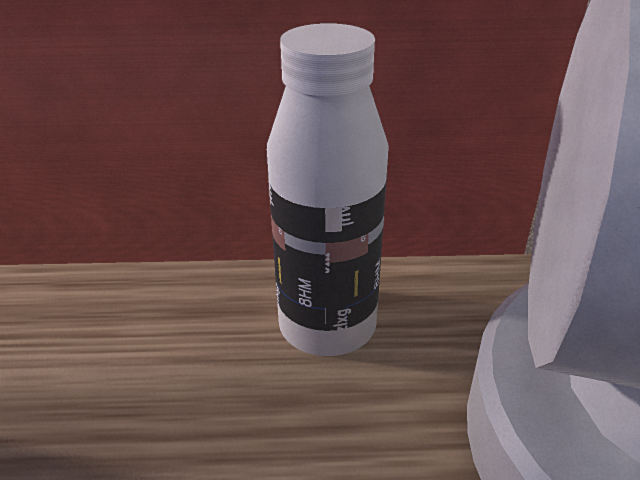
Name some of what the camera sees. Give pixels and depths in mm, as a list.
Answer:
- bottle [327,189]: 198 mm

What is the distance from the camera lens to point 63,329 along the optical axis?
0.856 feet

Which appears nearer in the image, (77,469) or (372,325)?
(77,469)

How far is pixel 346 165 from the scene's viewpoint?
0.639ft

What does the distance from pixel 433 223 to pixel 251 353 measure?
0.46 meters

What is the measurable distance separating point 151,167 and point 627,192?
0.57 meters

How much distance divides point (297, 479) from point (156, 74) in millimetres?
453

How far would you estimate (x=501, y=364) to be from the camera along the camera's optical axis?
0.20m

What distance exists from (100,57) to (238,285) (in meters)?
0.37

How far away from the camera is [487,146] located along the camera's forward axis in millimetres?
615

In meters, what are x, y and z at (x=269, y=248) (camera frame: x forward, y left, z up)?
(0.688, 0.058, -0.010)

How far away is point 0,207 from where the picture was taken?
25.43 inches

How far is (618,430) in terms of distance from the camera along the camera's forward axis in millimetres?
170

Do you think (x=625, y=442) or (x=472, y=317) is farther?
(x=472, y=317)

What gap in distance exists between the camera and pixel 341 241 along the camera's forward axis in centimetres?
21.2

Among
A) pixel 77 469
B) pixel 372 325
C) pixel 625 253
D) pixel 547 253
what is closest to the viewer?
pixel 625 253

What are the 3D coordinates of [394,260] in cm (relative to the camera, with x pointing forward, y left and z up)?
(29.7, -3.7, -1.0)

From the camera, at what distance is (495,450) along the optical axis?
0.601ft
